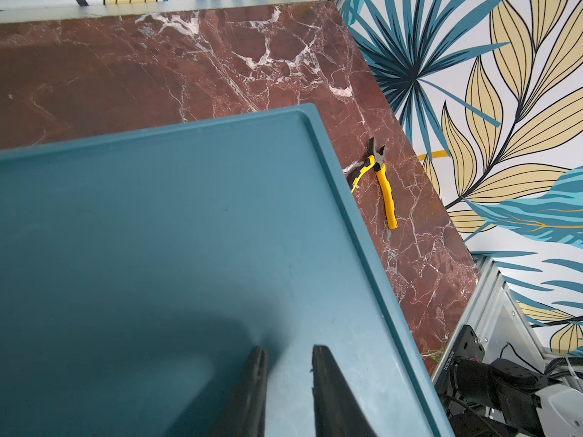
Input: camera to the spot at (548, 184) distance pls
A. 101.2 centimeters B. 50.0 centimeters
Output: B
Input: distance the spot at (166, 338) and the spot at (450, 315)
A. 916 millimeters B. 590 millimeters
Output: B
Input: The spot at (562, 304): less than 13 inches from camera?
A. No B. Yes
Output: A
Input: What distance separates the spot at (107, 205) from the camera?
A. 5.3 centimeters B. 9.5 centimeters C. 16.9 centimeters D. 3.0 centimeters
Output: B
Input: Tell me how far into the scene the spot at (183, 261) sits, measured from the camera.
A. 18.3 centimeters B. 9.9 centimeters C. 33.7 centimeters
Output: B
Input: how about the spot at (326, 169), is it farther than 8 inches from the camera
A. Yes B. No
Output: B
